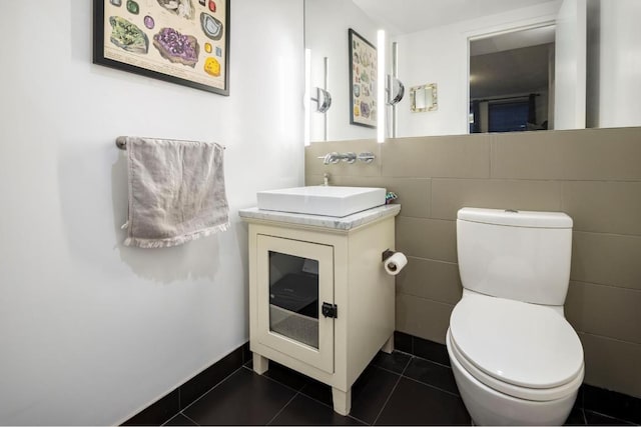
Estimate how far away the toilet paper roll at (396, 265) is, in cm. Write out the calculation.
Edges: (404, 253), (386, 272)
Physical size: about 11.7 cm
Apparent size = sqrt((404 - 386)^2 + (272 - 253)^2) = 26 px
Focal length: about 330 px
Distance = focal length * physical size / apparent size = 330 * 11.7 / 26 = 148.5 cm
